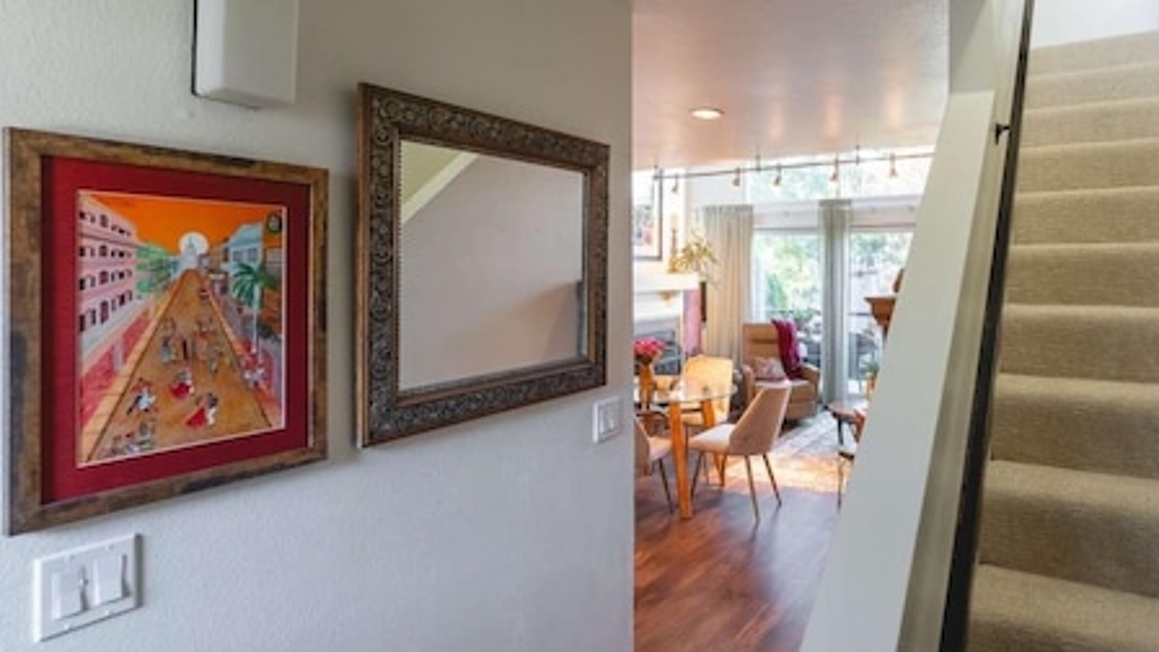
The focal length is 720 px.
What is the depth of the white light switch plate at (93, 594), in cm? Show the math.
Edges: (31, 603), (141, 569)
Physical size ≈ 15.9 cm
Size in pixels = √((141 − 31)² + (603 − 569)²) = 115 px
Depth = focal length × physical size / size in pixels = 720 × 15.9 / 115 = 99.5 cm
